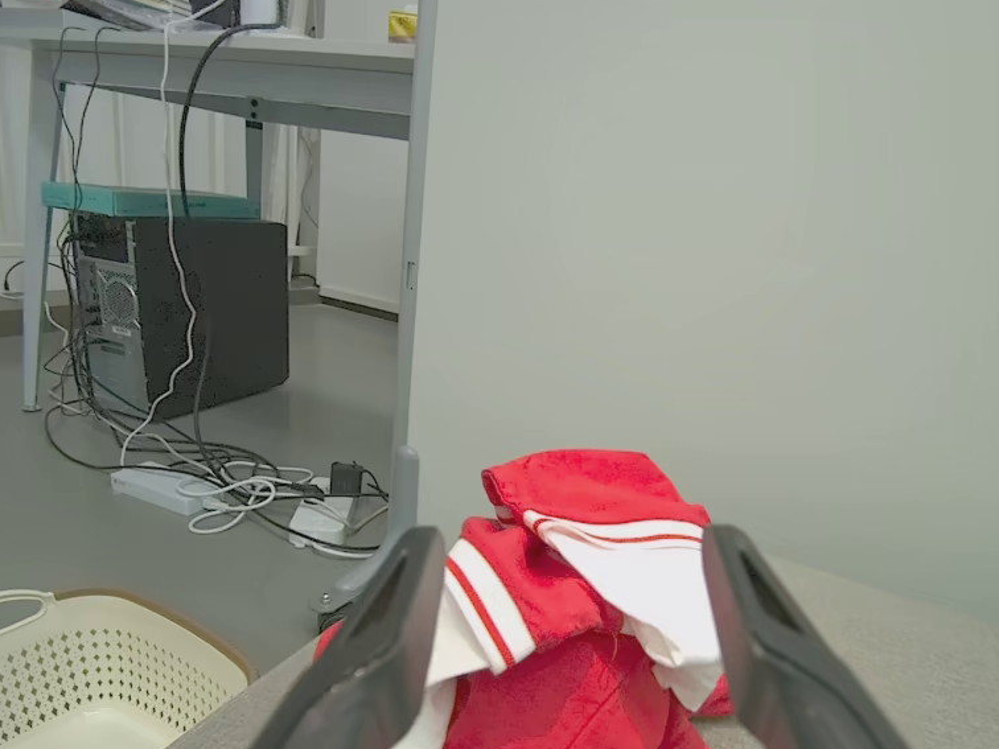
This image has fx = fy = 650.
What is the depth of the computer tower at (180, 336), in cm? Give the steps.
True size ~ 50.3 cm
Edge pixels: (178, 217), (182, 414)
Apparent size = sqrt((182 - 178)**2 + (414 - 217)**2) = 197 px
Depth = focal length * true size / apparent size = 650 * 50.3 / 197 = 166.0 cm
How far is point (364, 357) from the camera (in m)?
2.492
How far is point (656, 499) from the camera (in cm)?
34.9
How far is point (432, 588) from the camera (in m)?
0.097
